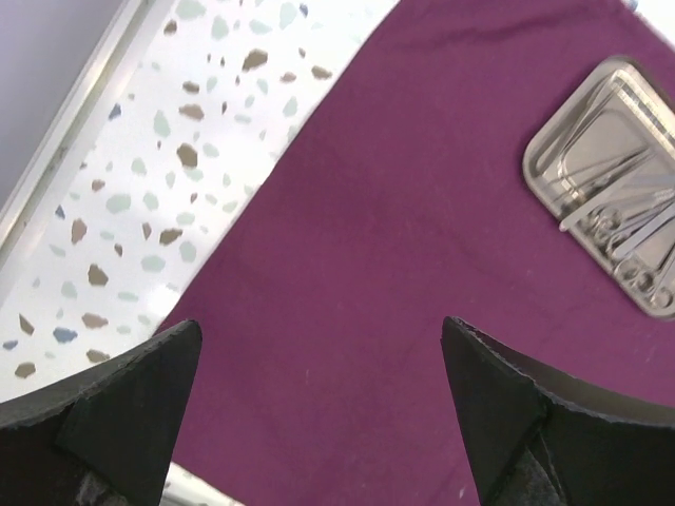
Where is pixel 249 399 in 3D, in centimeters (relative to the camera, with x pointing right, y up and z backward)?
(-8.5, -12.8, -36.7)

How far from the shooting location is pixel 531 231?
39.9cm

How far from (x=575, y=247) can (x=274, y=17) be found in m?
0.36

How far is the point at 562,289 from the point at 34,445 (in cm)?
43.3

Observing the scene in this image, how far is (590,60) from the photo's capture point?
0.40 meters

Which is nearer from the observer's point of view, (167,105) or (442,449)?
(167,105)

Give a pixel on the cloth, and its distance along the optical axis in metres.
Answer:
(401, 242), 0.381 metres

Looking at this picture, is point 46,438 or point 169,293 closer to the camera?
point 46,438

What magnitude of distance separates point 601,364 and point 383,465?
0.804 ft

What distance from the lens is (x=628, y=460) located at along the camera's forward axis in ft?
0.18

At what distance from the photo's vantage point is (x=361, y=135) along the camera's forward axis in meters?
0.37

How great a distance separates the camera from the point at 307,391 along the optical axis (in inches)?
14.75

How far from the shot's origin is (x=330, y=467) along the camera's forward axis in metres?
0.38

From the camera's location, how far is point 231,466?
367mm

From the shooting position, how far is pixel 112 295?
0.35 metres

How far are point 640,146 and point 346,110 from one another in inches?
11.92

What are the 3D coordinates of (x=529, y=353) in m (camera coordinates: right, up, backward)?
(0.184, -0.096, -0.405)

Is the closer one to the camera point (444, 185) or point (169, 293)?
point (169, 293)
